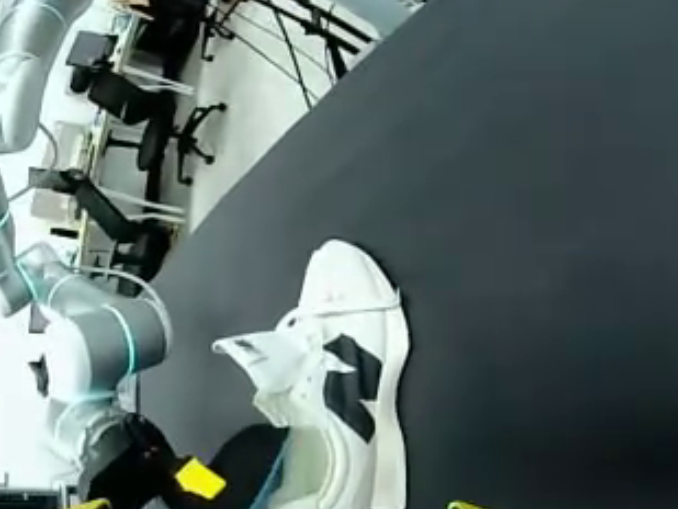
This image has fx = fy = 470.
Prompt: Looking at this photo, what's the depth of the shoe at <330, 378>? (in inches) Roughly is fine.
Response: 16 in

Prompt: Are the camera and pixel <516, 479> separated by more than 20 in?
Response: no

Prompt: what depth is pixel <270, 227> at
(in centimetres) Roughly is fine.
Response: 70 cm

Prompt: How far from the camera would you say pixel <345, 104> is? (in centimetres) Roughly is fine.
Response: 61 cm

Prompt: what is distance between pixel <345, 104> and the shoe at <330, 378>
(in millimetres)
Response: 382 mm

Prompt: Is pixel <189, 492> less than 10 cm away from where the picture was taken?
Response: no

